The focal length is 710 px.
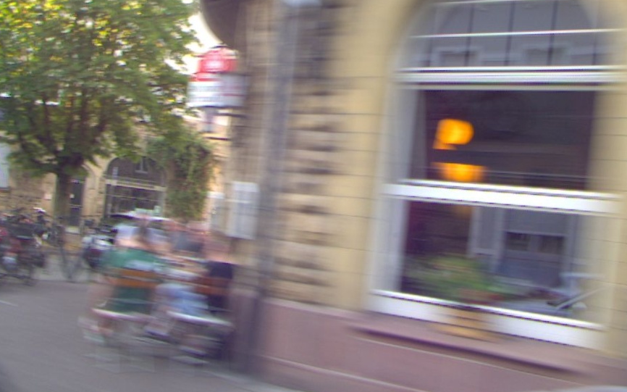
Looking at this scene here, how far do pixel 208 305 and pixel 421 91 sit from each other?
2.63 metres

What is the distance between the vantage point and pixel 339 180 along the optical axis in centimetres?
616

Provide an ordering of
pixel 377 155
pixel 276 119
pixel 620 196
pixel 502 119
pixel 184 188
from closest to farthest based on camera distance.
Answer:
pixel 620 196 → pixel 377 155 → pixel 276 119 → pixel 502 119 → pixel 184 188

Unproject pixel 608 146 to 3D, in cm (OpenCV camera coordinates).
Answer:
(239, -38, 583)

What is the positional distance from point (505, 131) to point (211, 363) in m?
5.92

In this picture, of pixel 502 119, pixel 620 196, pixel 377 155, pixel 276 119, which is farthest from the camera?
pixel 502 119

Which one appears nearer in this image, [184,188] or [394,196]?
[394,196]

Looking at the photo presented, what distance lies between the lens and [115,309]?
20.8ft

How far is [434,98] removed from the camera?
21.6 feet

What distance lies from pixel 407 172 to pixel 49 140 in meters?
19.0

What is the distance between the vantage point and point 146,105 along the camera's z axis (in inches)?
858

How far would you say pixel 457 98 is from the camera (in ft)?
21.3

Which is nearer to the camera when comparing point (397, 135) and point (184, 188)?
point (397, 135)

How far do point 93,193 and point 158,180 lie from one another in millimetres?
4247

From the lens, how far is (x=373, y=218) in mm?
6075

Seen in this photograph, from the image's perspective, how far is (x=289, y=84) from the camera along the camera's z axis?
6.83 meters

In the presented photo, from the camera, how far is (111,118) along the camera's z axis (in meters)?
21.8

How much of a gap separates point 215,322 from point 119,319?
0.86 meters

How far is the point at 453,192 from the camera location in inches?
236

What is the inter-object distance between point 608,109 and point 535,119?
5.02 metres

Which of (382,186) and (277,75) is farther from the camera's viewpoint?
(277,75)

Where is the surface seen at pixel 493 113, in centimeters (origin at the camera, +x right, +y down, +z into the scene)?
(264, -115, 1061)

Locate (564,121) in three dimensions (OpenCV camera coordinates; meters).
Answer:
(3.68, -1.04, 10.59)
